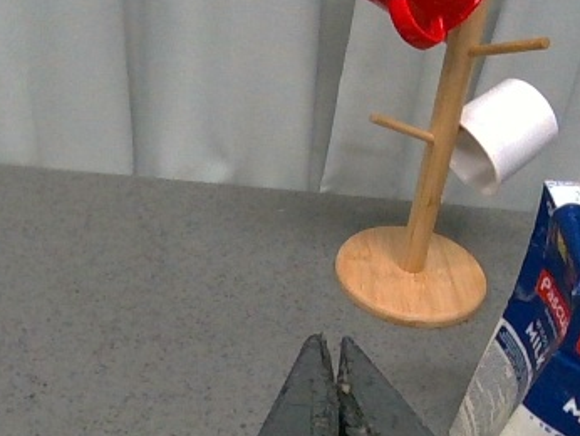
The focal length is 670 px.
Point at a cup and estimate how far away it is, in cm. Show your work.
Location: (507, 123)
Edges: (470, 103), (526, 163)
Apparent size = √((526 - 470)² + (163 - 103)²) = 82 px
Physical size ≈ 6.3 cm
Depth = focal length · physical size / apparent size = 670 · 6.3 / 82 = 51.5 cm
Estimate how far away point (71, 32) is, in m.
0.631
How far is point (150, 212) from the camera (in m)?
0.652
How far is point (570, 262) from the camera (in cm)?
30.2
